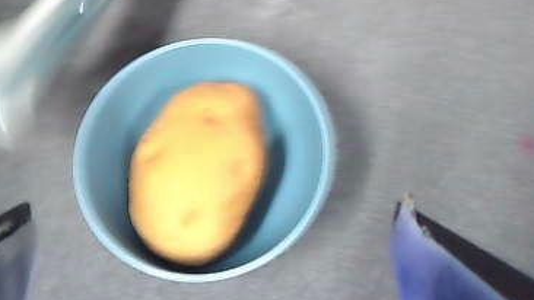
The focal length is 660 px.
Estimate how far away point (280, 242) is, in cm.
29.2
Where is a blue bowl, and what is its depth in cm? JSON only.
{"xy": [130, 102], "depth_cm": 34.3}
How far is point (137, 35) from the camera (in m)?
0.405
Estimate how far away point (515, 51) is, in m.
0.370
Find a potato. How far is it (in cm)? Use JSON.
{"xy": [200, 155], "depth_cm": 30.5}
